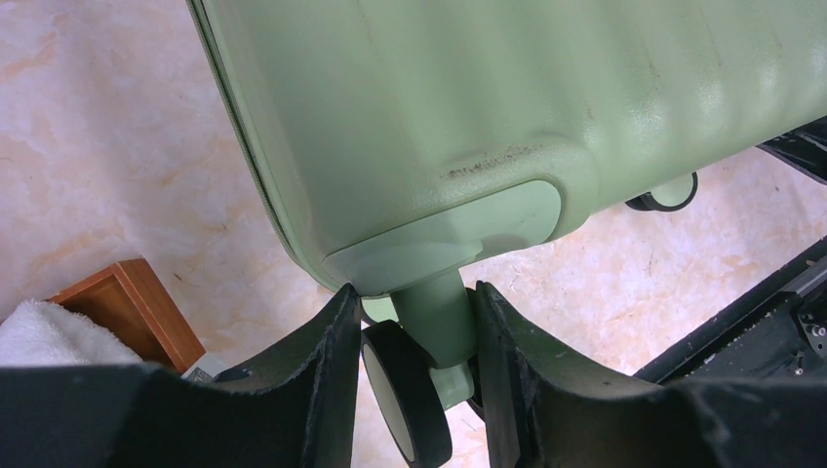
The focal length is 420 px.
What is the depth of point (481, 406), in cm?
12.9
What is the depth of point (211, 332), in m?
0.357
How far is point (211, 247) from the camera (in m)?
0.356
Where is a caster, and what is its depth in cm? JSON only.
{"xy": [670, 197], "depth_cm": 42.5}
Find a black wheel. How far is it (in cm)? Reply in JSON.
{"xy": [391, 351], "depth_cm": 13.1}
